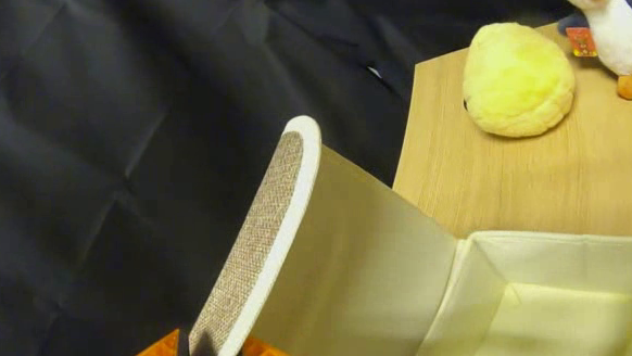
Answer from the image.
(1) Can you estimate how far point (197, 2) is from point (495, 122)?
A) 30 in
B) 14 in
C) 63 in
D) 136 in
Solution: A
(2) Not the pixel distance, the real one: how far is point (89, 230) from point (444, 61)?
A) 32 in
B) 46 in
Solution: A
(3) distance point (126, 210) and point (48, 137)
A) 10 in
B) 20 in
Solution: A
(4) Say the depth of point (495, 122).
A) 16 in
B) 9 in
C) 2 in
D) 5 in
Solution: A
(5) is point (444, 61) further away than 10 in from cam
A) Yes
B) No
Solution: A
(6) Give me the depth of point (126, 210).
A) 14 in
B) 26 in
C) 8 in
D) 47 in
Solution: B
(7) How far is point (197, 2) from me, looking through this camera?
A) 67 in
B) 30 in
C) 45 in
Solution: B
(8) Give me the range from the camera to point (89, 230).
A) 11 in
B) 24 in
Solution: B
